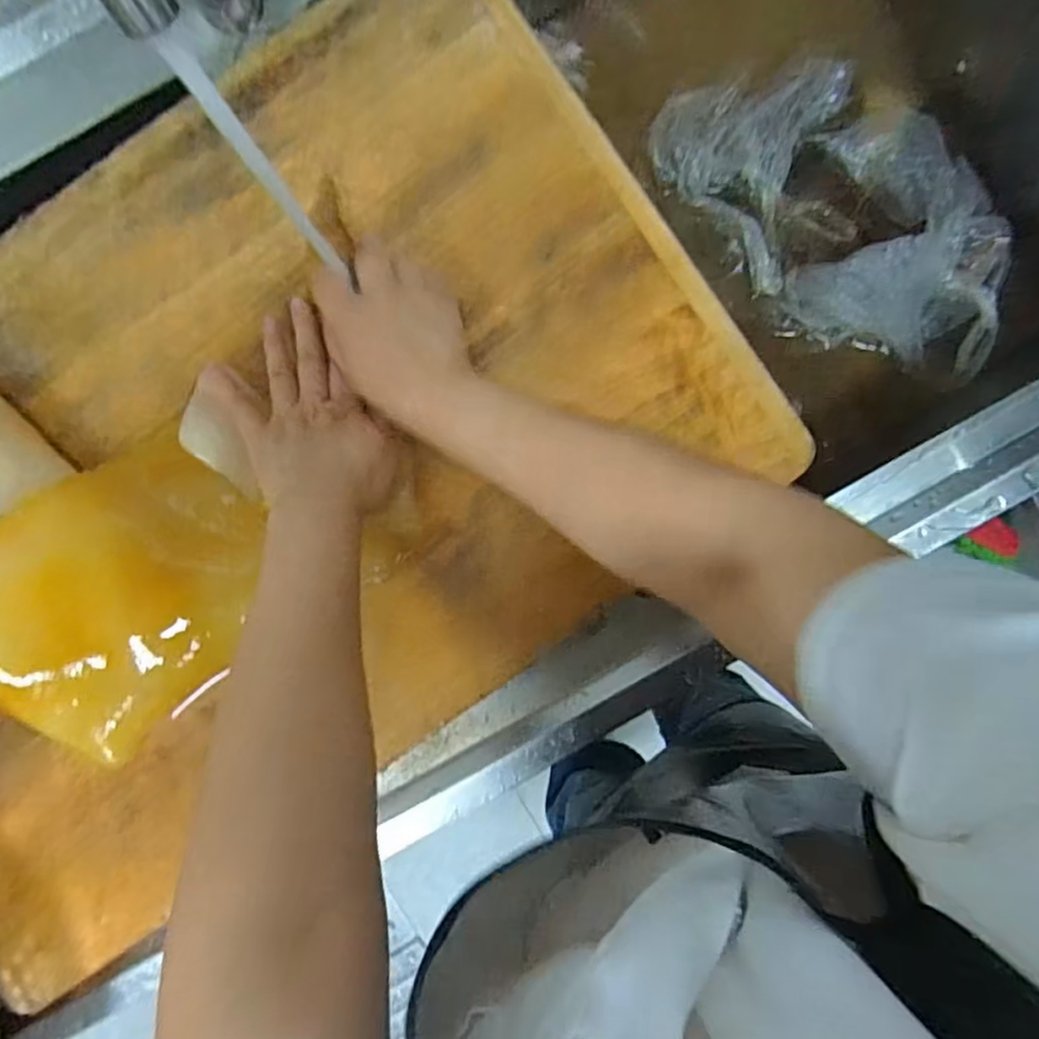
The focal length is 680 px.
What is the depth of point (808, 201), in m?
0.591
